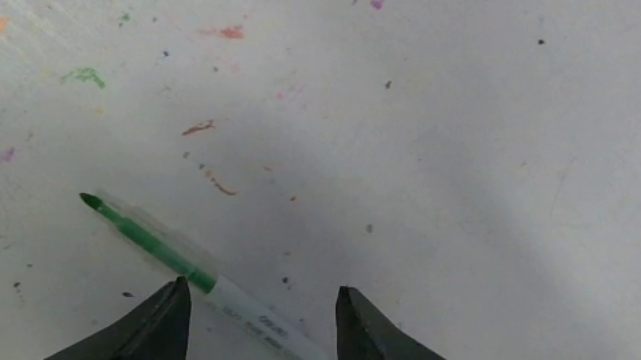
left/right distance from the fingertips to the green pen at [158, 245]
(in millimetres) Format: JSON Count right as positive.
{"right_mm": -32}
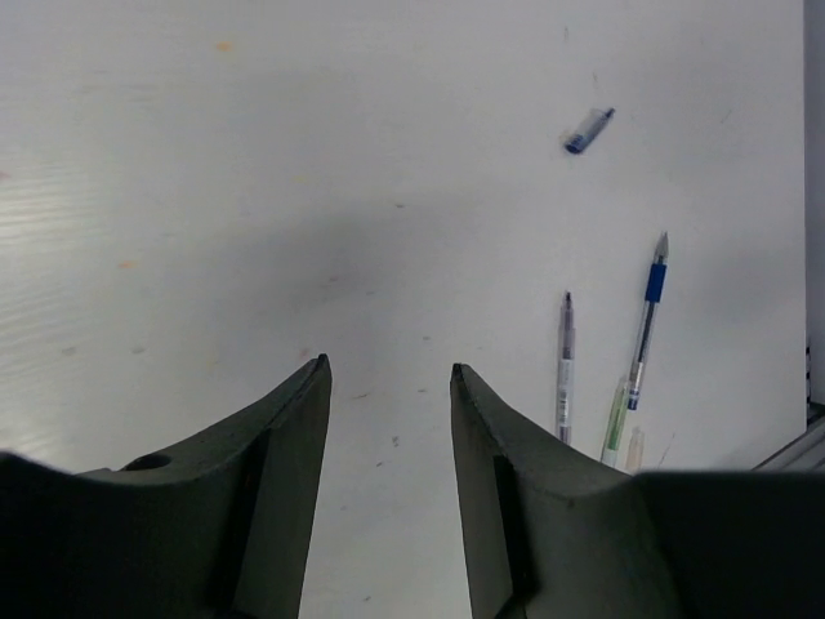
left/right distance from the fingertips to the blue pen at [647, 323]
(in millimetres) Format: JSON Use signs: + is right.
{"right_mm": 185}
